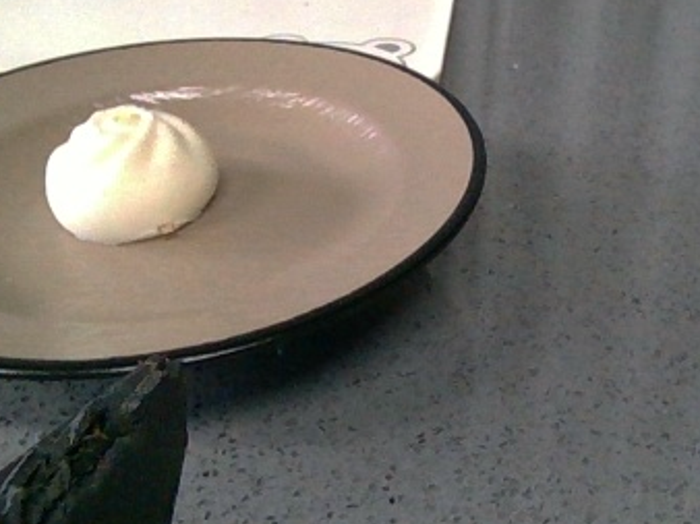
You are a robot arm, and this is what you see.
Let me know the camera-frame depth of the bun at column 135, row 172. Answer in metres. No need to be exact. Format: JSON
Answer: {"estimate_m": 0.27}
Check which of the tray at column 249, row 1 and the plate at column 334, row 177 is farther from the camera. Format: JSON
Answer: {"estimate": "tray"}
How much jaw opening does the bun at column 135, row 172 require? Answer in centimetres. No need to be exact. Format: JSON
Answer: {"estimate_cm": 6}
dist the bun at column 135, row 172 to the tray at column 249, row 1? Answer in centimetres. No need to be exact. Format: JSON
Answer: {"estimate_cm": 36}
